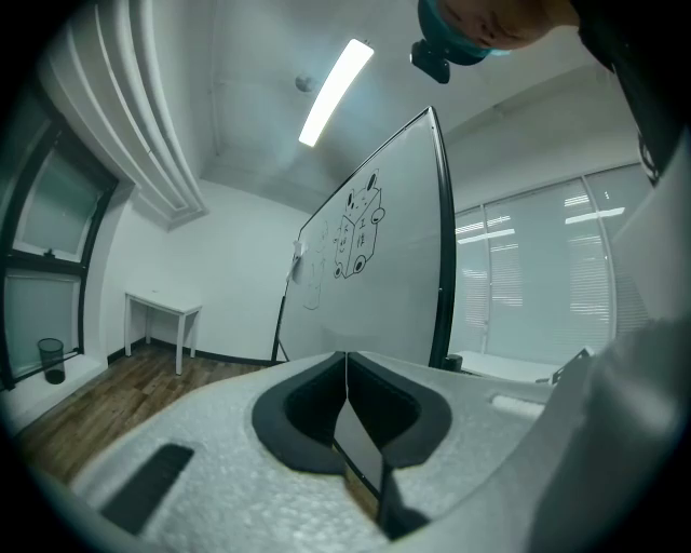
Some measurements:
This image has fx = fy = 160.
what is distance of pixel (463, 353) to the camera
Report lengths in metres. Roughly 1.19 m from the viewpoint.
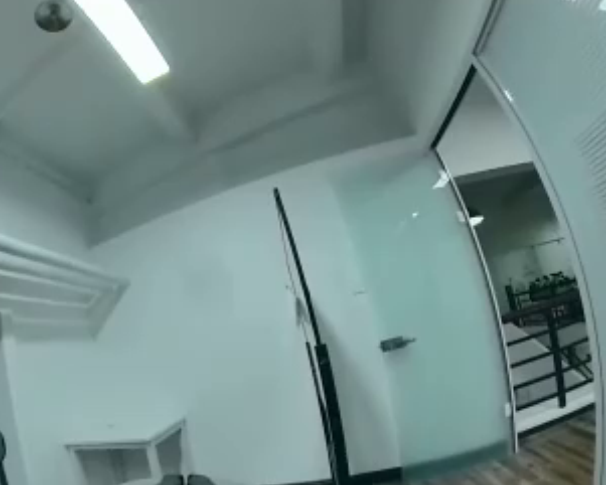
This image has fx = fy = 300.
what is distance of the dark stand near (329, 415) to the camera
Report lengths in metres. Roughly 0.89 m from the viewpoint.
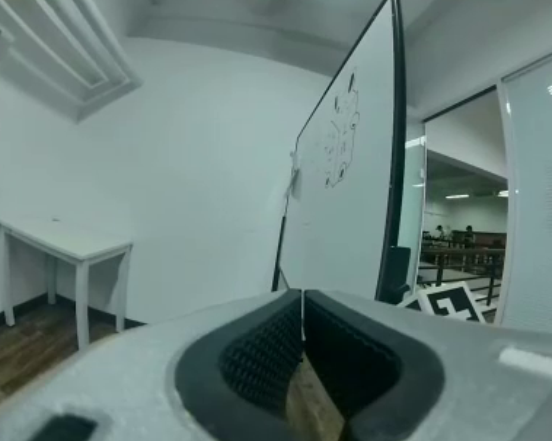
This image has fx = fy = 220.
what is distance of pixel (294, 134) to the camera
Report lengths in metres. Roughly 1.76 m from the viewpoint.
